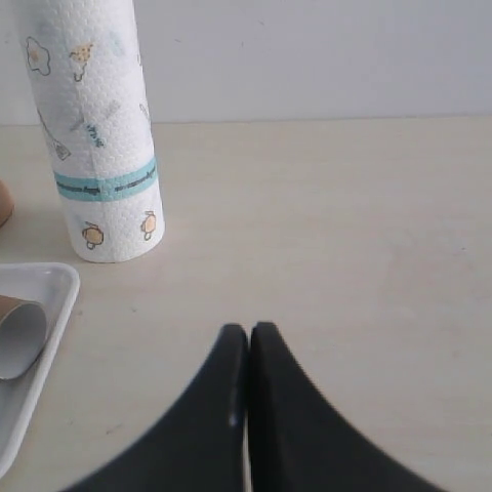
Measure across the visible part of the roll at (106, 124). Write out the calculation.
Actual span ~ 7.6 cm
Endpoints: (44, 134), (148, 118)
Span in the image = sqrt((148 - 44)**2 + (134 - 118)**2) = 105 px
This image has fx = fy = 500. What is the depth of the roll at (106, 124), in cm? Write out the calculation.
Distance from the camera = focal length * actual span / span in the image = 500 * 7.6 / 105 = 36.2 cm
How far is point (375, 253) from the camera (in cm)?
43.1
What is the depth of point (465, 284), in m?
0.397
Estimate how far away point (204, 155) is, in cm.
58.9
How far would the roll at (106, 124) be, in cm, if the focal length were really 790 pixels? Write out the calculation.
Distance from the camera = focal length * actual span / span in the image = 790 * 7.6 / 105 = 57.2 cm
